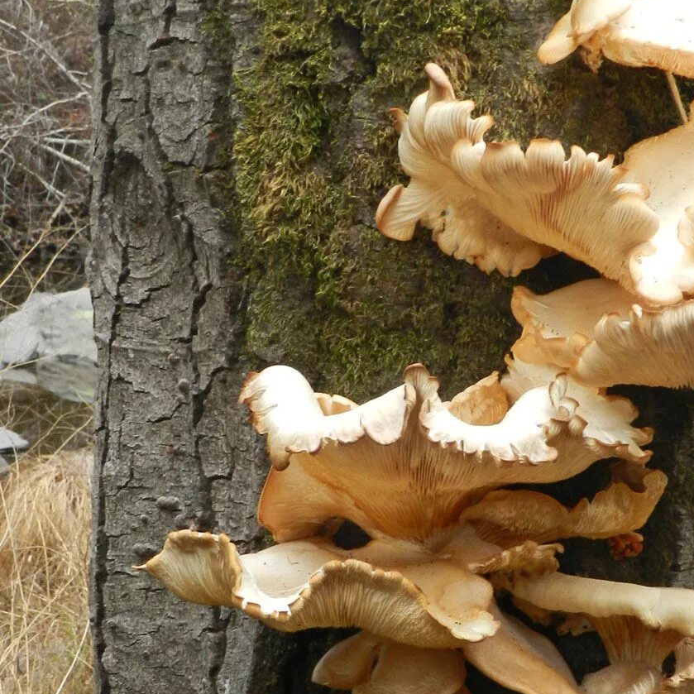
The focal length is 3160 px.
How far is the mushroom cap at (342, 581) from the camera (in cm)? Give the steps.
Opposite edges: (140, 567), (496, 608)
Real size ≈ 19.1 cm
Size in the image = √((496 - 140)² + (608 - 567)²) = 358 px
Distance = focal length × real size / size in the image = 3160 × 19.1 / 358 = 168.6 cm
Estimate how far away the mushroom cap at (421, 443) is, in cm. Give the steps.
Opposite edges: (266, 448), (648, 440)
Real size ≈ 20.4 cm
Size in the image = √((648 - 266)² + (448 - 440)²) = 382 px
Distance = focal length × real size / size in the image = 3160 × 20.4 / 382 = 168.8 cm
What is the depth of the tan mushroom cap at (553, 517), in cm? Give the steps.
Opposite edges: (459, 521), (666, 479)
Real size ≈ 11.7 cm
Size in the image = √((666 - 459)² + (521 - 479)²) = 211 px
Distance = focal length × real size / size in the image = 3160 × 11.7 / 211 = 175.2 cm
